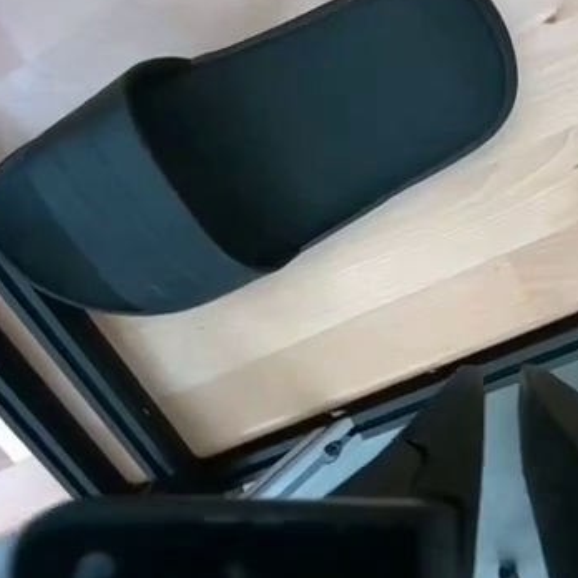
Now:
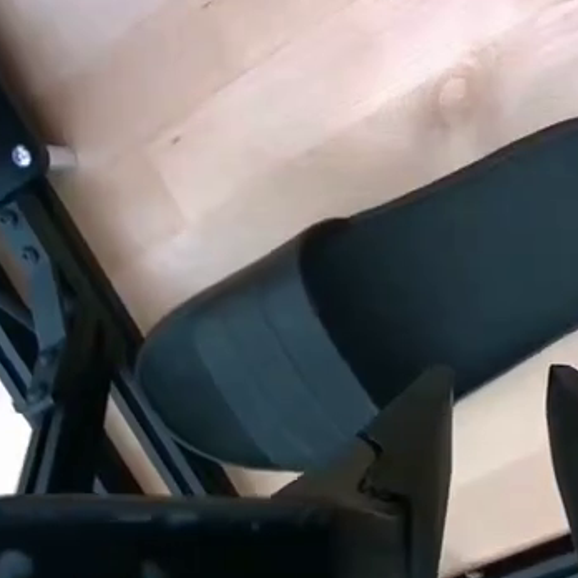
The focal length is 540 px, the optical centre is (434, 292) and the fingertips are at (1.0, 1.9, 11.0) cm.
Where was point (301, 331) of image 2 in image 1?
[140, 174]
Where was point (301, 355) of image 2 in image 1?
[144, 199]
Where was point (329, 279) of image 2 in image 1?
[170, 121]
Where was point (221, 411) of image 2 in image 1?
[71, 253]
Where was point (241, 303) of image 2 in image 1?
[78, 144]
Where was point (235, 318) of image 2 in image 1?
[69, 155]
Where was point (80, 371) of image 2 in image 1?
out of view
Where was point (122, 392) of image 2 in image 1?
out of view
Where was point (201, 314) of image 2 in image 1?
[37, 152]
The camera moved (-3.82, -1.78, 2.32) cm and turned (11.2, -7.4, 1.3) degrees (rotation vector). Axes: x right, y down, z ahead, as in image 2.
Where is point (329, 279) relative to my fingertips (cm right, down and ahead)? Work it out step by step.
In image 1: (170, 121)
Lens distortion: small
Without the rotation = (170, 121) rotated by (-11.2, 7.4, -1.3) degrees = (258, 242)
Disparity in x = 258 - 329 = -71 px
Pixels from centre = 258 - 434 = -176 px
Depth = (focal length · move right - pixels from centre · move ahead) / disparity = (540 · (-3.82) - (-176) · 2.32) / (-71) = (-2062.8 - (-408.32)) / (-71) = -1654.48 / (-71) = 23.3 cm
Right of the camera = (x - centre x) · depth / focal length = (329 - 434) · 23.3 / 540 = -4.5 cm
Down from the camera = (y - centre y) · depth / focal length = (279 - 292) · 23.3 / 540 = -0.6 cm
Offset = (right, down, depth) - fingertips = (-4.5, -0.6, 23.3) - (1.0, 1.9, 11.0) = (-5.5, -2.5, 12.3) cm
Is that point where the fingertips would close? no
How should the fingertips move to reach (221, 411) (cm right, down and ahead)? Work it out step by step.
In image 1: (71, 253)
Lens distortion: small
Without the rotation = (71, 253) rotated by (-11.2, 7.4, -1.3) degrees = (163, 365)
Disparity in x = 163 - 221 = -58 px
Pixels from centre = 163 - 434 = -271 px
Depth = (focal length · move right - pixels from centre · move ahead) / disparity = (540 · (-3.82) - (-271) · 2.32) / (-58) = (-2062.8 - (-628.72)) / (-58) = -1434.08 / (-58) = 24.7 cm
Right of the camera = (x - centre x) · depth / focal length = (221 - 434) · 24.7 / 540 = -9.7 cm
Down from the camera = (y - centre y) · depth / focal length = (411 - 292) · 24.7 / 540 = 5.4 cm
Offset = (right, down, depth) - fingertips = (-9.7, 5.4, 24.7) - (1.0, 1.9, 11.0) = (-10.7, 3.5, 13.7) cm
Is that point where the fingertips would close? no
